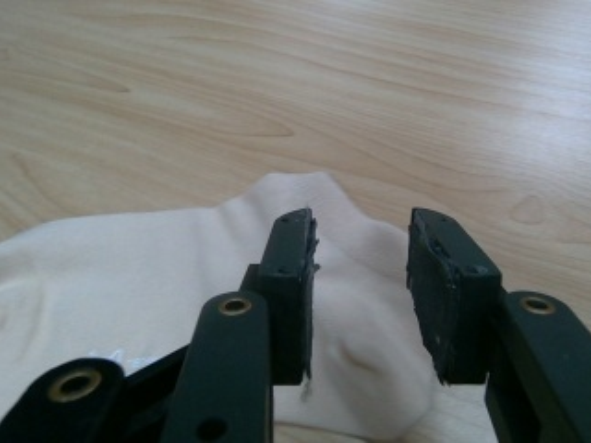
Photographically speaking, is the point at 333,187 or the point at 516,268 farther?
the point at 333,187

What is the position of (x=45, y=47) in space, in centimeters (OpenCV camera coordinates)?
(-15.1, -10.6, 25.6)

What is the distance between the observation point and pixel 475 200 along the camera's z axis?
0.499 ft

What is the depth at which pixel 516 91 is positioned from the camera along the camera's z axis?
0.18m

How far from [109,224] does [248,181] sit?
6.0 centimetres

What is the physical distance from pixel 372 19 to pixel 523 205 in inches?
5.61

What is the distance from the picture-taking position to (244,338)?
6.5 centimetres

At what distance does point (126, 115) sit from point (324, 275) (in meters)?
0.14

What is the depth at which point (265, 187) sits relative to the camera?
171 mm

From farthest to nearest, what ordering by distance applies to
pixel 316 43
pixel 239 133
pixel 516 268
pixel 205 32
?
1. pixel 205 32
2. pixel 316 43
3. pixel 239 133
4. pixel 516 268

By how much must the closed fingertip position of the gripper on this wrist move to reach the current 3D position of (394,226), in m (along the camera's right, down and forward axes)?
(0.019, -0.005, 0.040)

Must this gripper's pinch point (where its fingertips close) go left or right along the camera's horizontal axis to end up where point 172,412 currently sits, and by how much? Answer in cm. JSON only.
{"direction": "left", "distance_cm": 3.4}

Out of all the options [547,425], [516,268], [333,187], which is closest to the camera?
[547,425]

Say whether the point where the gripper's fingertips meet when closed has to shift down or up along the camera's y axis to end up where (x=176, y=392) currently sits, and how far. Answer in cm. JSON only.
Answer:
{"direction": "down", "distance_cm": 1.6}

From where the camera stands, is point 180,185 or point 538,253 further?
point 180,185

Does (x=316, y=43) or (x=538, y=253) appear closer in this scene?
(x=538, y=253)

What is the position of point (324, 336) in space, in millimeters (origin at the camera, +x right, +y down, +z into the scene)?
(10, 38, 133)

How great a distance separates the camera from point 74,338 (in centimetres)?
14.8

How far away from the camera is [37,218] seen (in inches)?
7.14

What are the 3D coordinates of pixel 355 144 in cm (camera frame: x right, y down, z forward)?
(2.7, -3.4, 17.7)

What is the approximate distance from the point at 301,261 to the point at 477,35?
7.51 inches

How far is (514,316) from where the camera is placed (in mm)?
63

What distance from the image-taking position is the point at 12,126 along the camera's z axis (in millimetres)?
218

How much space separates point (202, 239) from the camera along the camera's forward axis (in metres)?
0.16

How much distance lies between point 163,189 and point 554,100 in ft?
0.59

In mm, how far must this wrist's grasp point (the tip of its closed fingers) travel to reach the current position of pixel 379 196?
54

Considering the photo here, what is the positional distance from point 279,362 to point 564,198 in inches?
5.18
